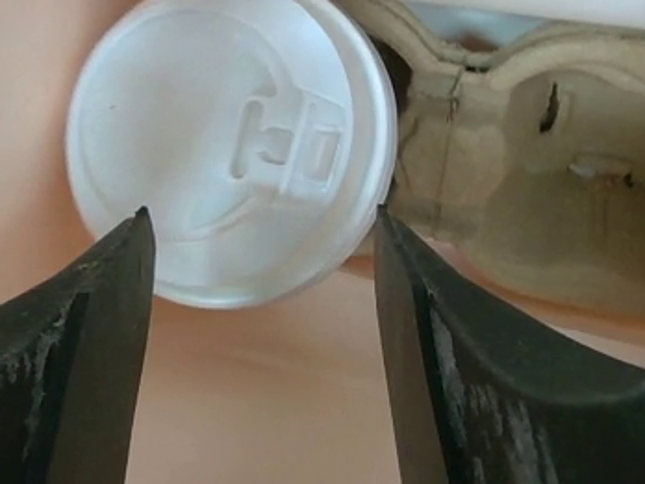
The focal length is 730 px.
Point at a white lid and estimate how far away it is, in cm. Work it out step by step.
Pixel: (236, 114)
Endpoints: (70, 123), (391, 167)
Apparent span = √((391 - 70)² + (167 - 123)²) = 324 px
Real span ≈ 8.5 cm
Depth = focal length · real span / apparent span = 730 · 8.5 / 324 = 19.2 cm
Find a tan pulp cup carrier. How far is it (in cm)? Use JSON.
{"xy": [610, 169], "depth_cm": 26.2}
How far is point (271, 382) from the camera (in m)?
0.201
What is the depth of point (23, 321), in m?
0.093
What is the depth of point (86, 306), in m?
0.102
